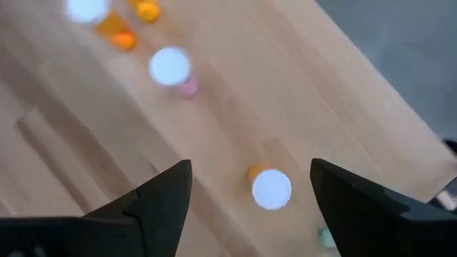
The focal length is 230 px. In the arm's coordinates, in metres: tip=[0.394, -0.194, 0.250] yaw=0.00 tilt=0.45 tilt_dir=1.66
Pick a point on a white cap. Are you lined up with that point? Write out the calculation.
White cap: at (272, 188)
Spot straight below the gripper: (249, 158)
Gap right in the picture: about 0.014 m
Gap up in the picture: about -0.017 m
Picture right, in the arm's axes = (cos(yaw), sin(yaw)) = (cos(0.00), sin(0.00)) = (1.000, 0.000)
Picture up, in the arm's axes = (-sin(yaw), cos(yaw)) = (0.000, 1.000)
Move = gap right * picture right + gap up * picture up = 0.014 * (1.000, 0.000) + (-0.017) * (0.000, 1.000) = (0.014, -0.017) m
Goal = tip + move = (0.394, -0.194) + (0.014, -0.017) = (0.408, -0.211) m
Length of the move = sqrt(0.014^2 + (-0.017)^2) = 0.022 m
Lined up (within 0.02 m)? 0.022 >= 0.02, so no
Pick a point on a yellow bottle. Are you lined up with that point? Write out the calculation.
Yellow bottle: at (88, 11)
Spot straight below the gripper: (249, 158)
Gap right in the picture: about -0.114 m
Gap up in the picture: about 0.104 m
Picture right, in the arm's axes = (cos(yaw), sin(yaw)) = (cos(0.00), sin(0.00)) = (1.000, 0.000)
Picture up, in the arm's axes = (-sin(yaw), cos(yaw)) = (0.000, 1.000)
Move = gap right * picture right + gap up * picture up = -0.114 * (1.000, 0.000) + 0.104 * (0.000, 1.000) = (-0.114, 0.104) m
Goal = tip + move = (0.394, -0.194) + (-0.114, 0.104) = (0.280, -0.090) m
Length of the move = sqrt((-0.114)^2 + 0.104^2) = 0.154 m
Lined up (within 0.02 m)? 0.154 >= 0.02, so no
